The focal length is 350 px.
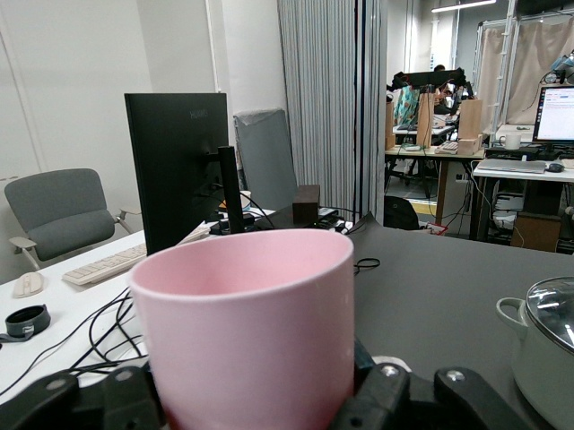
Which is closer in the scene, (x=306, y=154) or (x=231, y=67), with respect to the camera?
(x=231, y=67)

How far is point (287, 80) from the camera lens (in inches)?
97.03

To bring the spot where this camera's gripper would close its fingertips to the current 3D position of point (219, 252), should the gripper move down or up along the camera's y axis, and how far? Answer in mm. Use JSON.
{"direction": "up", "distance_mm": 48}

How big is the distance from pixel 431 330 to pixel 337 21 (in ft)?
6.78

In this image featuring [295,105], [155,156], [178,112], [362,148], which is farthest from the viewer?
[295,105]

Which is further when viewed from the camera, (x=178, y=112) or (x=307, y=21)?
(x=307, y=21)

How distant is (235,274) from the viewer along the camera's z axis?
5.85 inches

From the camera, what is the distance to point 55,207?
1.84 metres

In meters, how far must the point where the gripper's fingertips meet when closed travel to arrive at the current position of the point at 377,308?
0.62

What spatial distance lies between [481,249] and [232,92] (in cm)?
167.3

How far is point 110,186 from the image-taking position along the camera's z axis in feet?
7.46

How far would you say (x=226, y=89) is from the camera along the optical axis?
210.4cm

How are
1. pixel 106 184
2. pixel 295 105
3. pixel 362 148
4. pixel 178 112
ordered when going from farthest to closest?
pixel 295 105 > pixel 106 184 > pixel 362 148 > pixel 178 112

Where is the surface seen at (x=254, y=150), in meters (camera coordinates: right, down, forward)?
(-0.235, -0.453, 2.292)

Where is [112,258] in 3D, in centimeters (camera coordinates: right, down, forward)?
(-53.1, 11.9, 103.4)

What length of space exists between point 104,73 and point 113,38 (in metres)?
0.24

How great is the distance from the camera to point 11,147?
1.81 metres

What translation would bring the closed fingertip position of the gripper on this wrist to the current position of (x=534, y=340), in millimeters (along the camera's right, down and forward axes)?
(337, 101, 296)

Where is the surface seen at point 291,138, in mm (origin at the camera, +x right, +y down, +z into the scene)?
(15, -600, 2597)

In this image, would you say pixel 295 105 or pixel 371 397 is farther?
pixel 295 105

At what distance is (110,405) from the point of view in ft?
0.30

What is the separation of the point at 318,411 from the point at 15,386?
2.381 feet

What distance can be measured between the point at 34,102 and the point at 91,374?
1.86 meters

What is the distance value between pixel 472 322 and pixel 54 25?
2.41 metres

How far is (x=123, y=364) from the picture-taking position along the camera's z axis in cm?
62.1

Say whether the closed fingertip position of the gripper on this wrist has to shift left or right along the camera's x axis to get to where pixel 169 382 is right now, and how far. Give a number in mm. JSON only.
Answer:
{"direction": "left", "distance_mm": 22}

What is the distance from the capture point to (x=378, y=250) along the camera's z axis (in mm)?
1012
